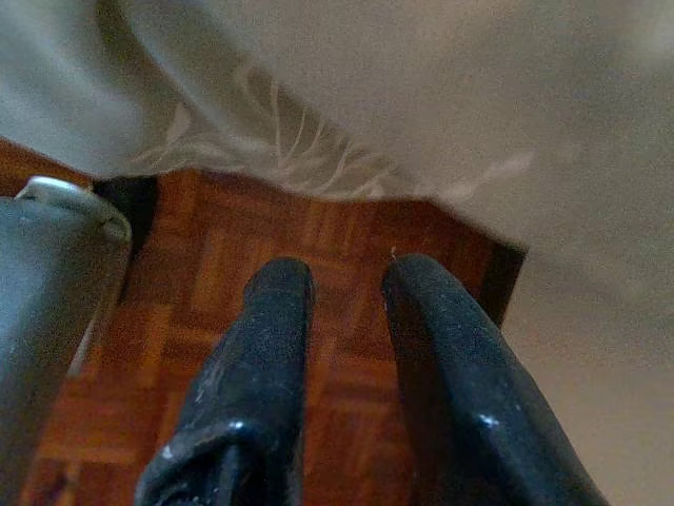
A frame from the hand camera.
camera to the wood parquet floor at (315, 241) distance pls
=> Around 70.6 cm
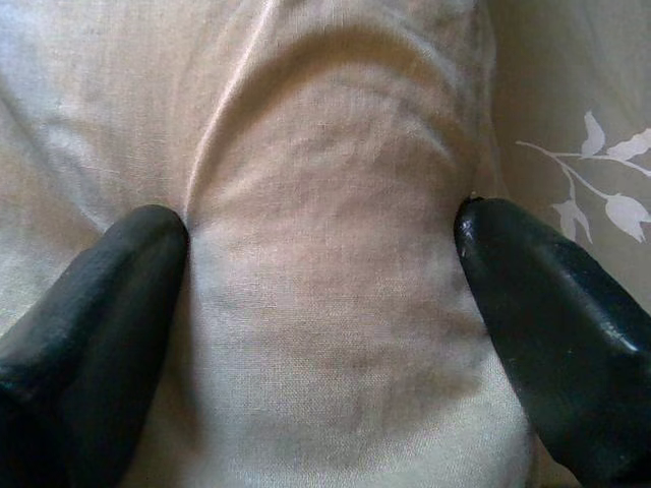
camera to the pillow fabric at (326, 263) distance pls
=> Around 8.4 cm
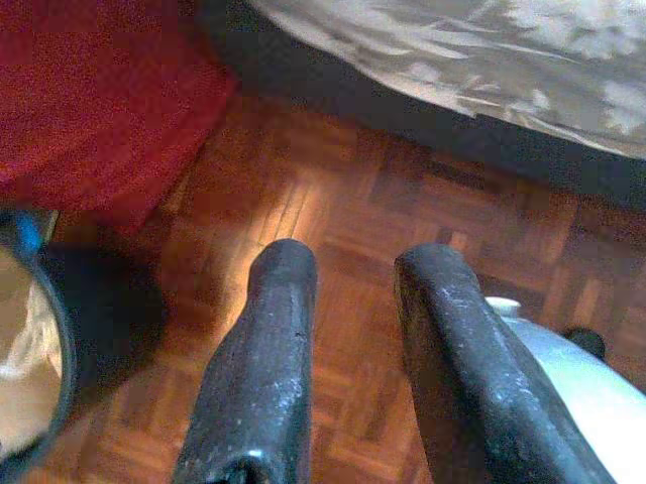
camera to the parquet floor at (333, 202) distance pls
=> Around 66.1 cm
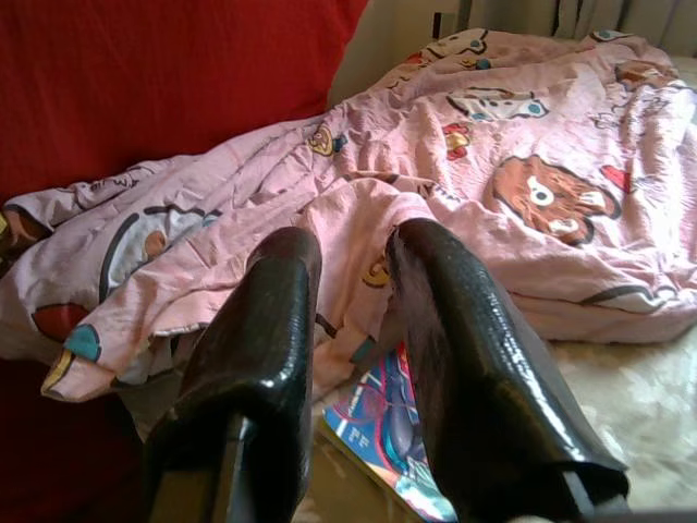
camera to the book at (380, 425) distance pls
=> Around 41.0 cm
